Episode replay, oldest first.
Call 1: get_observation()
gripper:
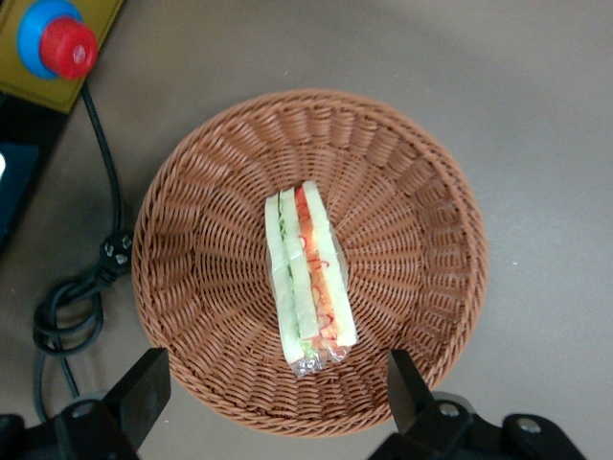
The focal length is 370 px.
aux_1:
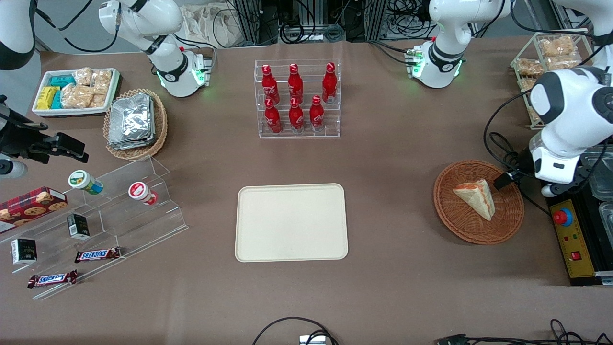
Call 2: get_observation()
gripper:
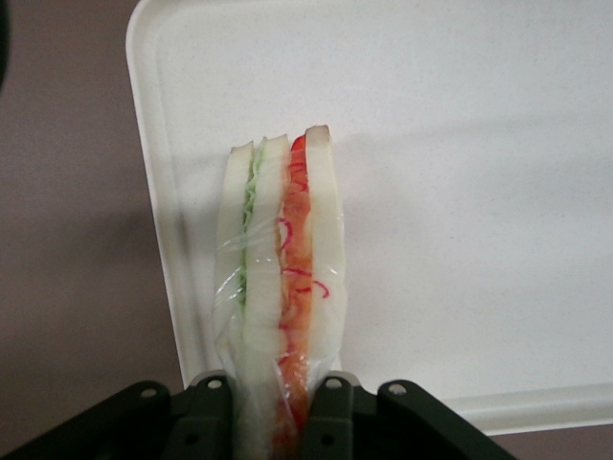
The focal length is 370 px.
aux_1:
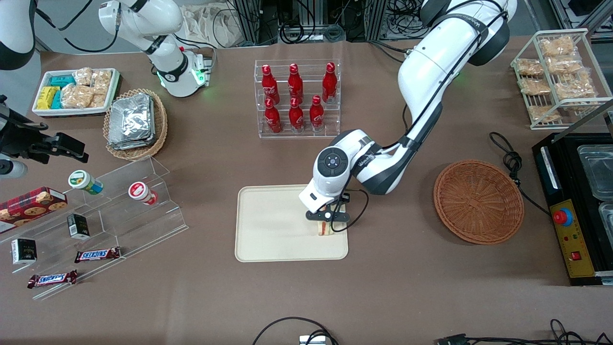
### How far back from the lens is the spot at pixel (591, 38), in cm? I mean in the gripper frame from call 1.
about 34.0 centimetres

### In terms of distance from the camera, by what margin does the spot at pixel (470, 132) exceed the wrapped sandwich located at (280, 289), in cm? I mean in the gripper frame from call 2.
about 7.2 centimetres

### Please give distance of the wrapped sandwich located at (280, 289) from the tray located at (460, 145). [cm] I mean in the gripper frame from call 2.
about 13.7 centimetres

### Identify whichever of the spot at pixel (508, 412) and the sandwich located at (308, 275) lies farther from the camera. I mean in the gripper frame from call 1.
the spot at pixel (508, 412)

